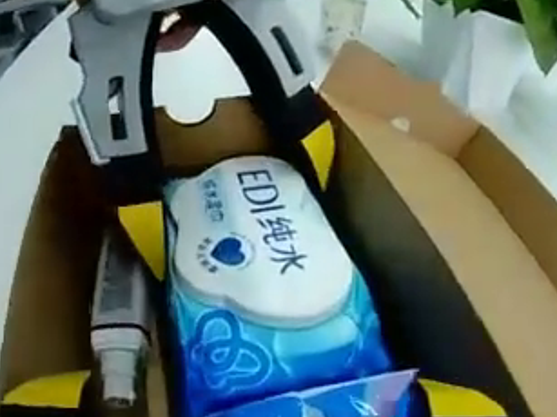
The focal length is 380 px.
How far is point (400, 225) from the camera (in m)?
0.152
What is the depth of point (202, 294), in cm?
14.9
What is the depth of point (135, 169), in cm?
15.7
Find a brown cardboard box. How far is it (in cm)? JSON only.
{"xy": [496, 296], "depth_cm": 12.8}
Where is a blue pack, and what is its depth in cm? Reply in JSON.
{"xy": [269, 305], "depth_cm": 14.2}
